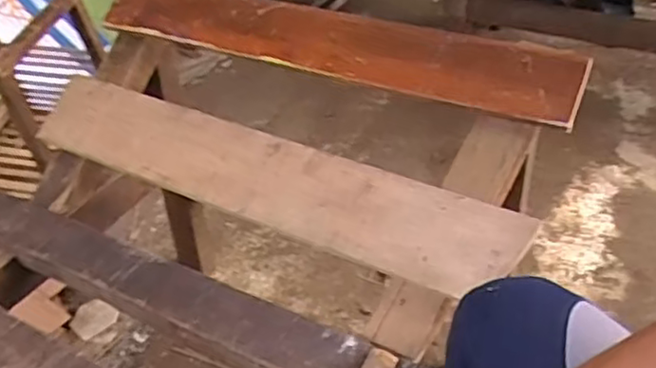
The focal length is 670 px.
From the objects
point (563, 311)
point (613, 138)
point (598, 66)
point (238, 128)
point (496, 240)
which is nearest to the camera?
point (563, 311)

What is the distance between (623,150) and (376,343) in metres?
1.05

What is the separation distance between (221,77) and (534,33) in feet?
2.51

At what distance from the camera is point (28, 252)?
30.29 inches

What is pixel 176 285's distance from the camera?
714 mm

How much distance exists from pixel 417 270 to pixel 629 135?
1077 mm

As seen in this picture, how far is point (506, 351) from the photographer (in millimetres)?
513

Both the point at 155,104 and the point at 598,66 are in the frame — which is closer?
the point at 155,104

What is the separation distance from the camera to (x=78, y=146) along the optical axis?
0.84m

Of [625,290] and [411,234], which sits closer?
[411,234]

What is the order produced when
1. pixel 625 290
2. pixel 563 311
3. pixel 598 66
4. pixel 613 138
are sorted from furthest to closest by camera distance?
pixel 598 66 → pixel 613 138 → pixel 625 290 → pixel 563 311

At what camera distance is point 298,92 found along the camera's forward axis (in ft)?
4.86

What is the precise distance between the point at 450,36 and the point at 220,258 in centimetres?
66.3

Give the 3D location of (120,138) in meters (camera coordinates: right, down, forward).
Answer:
(-0.250, -0.056, 0.811)

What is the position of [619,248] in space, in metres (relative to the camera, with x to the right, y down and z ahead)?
(0.530, 0.118, 1.214)

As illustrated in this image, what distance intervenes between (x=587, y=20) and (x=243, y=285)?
110.4 centimetres

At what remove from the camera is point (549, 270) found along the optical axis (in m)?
1.18

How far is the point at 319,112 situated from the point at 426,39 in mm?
767

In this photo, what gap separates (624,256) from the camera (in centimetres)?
120.0

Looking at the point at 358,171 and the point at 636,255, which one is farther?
the point at 636,255

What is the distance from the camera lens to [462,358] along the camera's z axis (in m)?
0.51

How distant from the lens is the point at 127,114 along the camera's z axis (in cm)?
81.6

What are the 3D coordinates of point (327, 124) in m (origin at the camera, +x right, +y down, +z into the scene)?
(-0.002, -0.134, 1.506)
